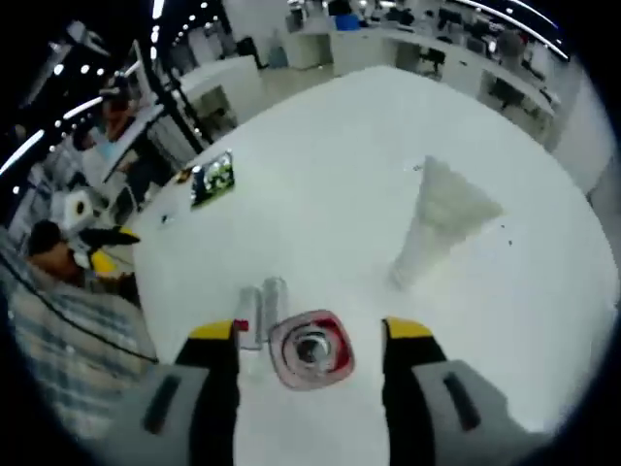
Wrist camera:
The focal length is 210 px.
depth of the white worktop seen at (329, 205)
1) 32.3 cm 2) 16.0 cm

1

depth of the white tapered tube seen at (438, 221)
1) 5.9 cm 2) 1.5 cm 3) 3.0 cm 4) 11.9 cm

4

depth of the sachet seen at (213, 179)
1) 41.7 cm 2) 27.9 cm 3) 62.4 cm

1

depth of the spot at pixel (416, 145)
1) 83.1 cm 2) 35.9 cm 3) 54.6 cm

2

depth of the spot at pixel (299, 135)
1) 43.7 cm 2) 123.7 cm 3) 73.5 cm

1

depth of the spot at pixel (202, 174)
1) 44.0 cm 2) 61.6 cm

1

